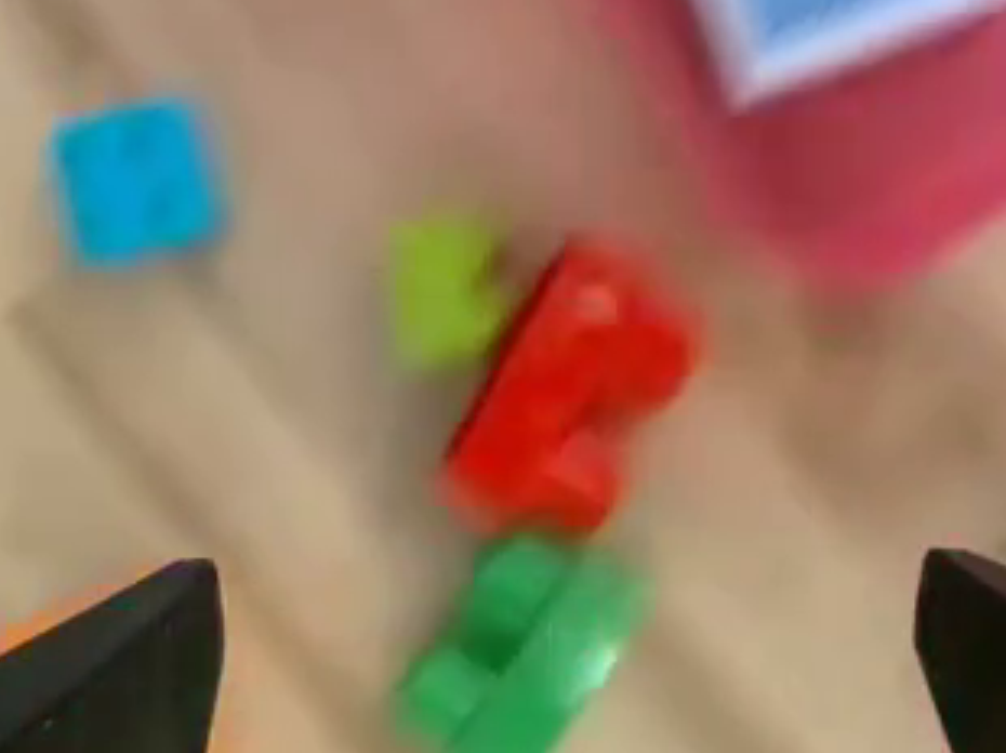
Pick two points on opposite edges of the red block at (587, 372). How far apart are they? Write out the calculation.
Real span ~ 6.3 cm
Endpoints: (501, 526), (643, 275)
Span in the image = sqrt((643 - 501)**2 + (526 - 275)**2) = 288 px
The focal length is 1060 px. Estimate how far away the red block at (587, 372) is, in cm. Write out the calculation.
Depth = focal length * real span / span in the image = 1060 * 6.3 / 288 = 23.2 cm
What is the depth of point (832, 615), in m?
0.26
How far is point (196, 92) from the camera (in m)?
0.26
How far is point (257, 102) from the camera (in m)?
0.26
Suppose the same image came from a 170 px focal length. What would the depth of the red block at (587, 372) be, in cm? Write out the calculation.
Depth = focal length * real span / span in the image = 170 * 6.3 / 288 = 3.7 cm
